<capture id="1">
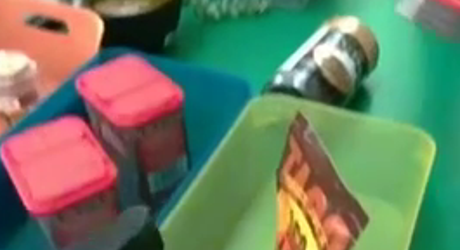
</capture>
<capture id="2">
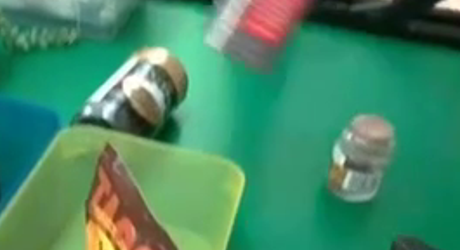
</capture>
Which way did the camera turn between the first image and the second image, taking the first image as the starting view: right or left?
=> right
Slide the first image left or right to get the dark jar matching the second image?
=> left
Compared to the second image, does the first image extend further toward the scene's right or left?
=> left
